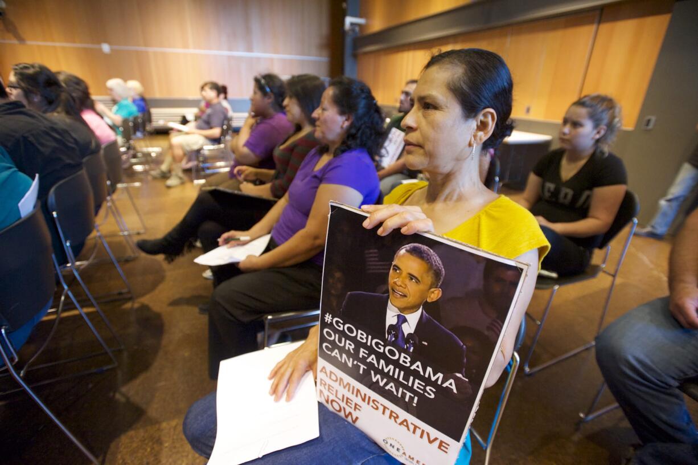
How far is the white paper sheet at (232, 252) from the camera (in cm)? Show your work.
Edges: (193, 260), (268, 242)
Actual span ≈ 33.8 cm
Span in the image = sqrt((268 - 193)^2 + (260 - 242)^2) = 77 px
Focal length ≈ 330 px
Distance = focal length * actual span / span in the image = 330 * 33.8 / 77 = 144.9 cm
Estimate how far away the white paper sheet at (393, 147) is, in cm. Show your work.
Edges: (400, 130), (383, 167)
Actual span ≈ 34.8 cm
Span in the image = sqrt((400 - 383)^2 + (167 - 130)^2) = 41 px
Distance = focal length * actual span / span in the image = 330 * 34.8 / 41 = 280.1 cm
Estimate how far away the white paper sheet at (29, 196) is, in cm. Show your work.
Edges: (37, 174), (20, 218)
Actual span ≈ 15.1 cm
Span in the image = sqrt((37 - 20)^2 + (218 - 174)^2) = 47 px
Distance = focal length * actual span / span in the image = 330 * 15.1 / 47 = 106.0 cm
